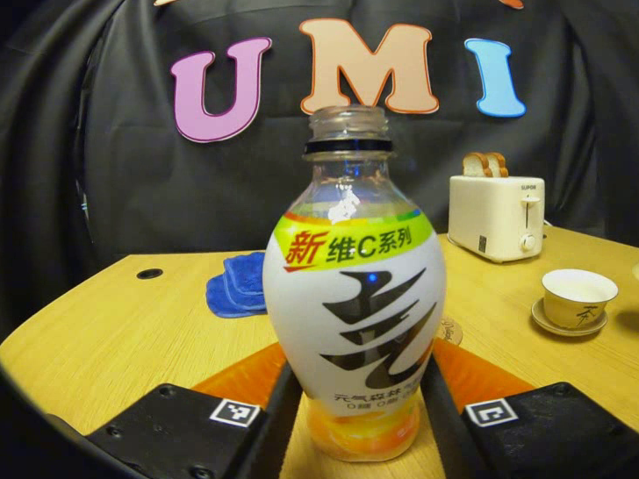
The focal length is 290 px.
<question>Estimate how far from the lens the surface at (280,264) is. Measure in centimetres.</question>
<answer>9.0</answer>
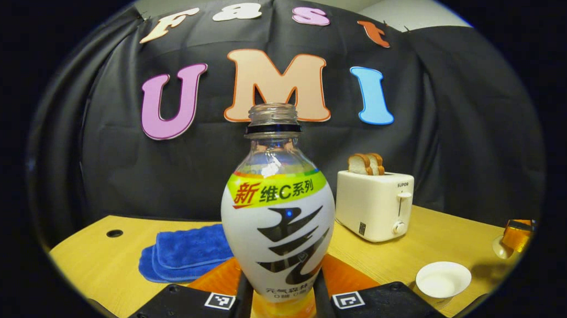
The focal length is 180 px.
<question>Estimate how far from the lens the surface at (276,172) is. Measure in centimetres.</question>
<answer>7.6</answer>
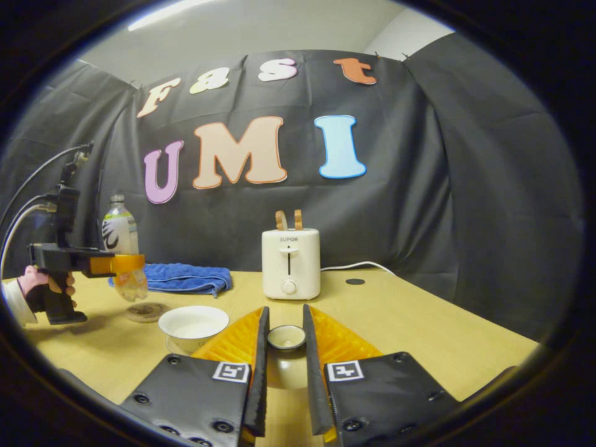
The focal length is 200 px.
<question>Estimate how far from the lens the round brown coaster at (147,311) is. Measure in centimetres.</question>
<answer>27.1</answer>
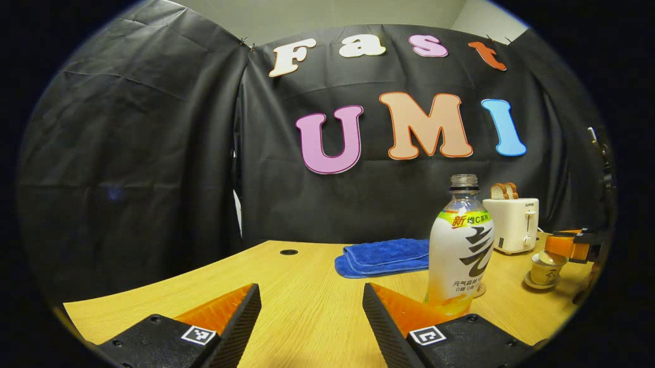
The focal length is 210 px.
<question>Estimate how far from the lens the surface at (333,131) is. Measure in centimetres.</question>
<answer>91.2</answer>
